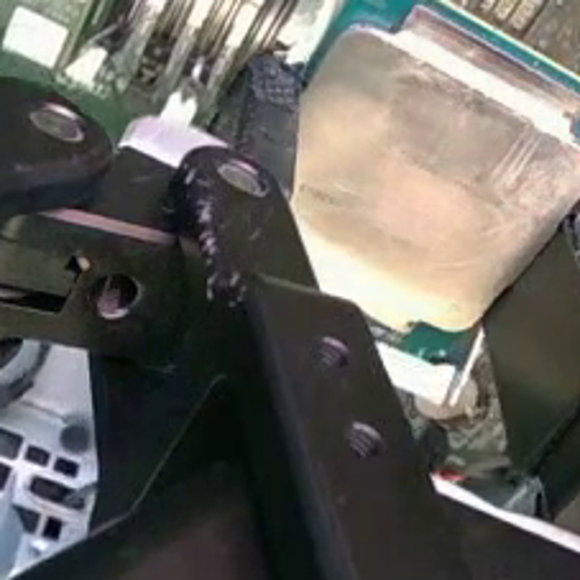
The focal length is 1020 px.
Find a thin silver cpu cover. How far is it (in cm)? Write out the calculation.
Position in the image: (443, 159)
Endpoints: (303, 115), (543, 240)
Span in the image = sqrt((543 - 303)**2 + (240 - 115)**2) = 271 px
Physical span ~ 4.0 cm
Depth = focal length * physical span / span in the image = 1020 * 4.0 / 271 = 15.1 cm
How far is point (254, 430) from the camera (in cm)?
8.0
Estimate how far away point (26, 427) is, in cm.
33.0
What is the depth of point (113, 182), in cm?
11.1
